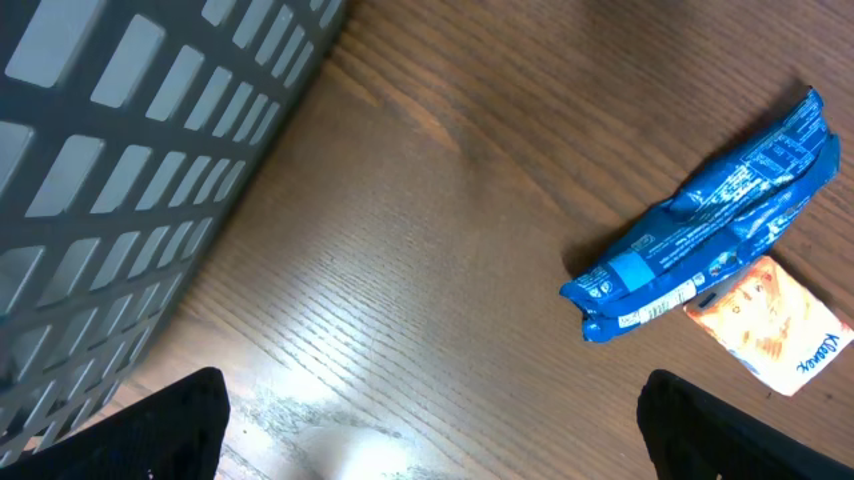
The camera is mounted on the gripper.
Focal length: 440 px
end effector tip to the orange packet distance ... 9.7 inches.
